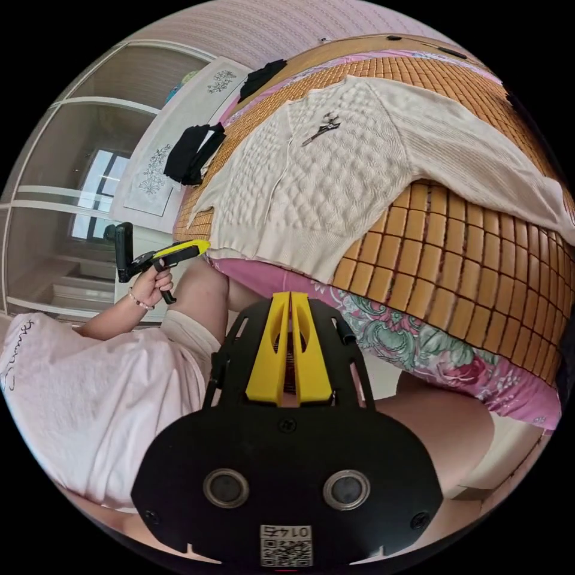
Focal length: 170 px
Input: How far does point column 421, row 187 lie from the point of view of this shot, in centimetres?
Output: Its depth is about 13.7 cm.
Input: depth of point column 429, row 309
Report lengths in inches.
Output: Close to 5.3 in.
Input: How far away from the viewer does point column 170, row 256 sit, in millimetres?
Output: Depth: 296 mm.
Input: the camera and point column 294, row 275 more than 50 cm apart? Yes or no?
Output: No
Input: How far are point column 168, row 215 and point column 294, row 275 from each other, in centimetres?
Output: Best guess: 124.0 cm.
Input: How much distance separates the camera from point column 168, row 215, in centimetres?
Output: 95.0 cm or so.
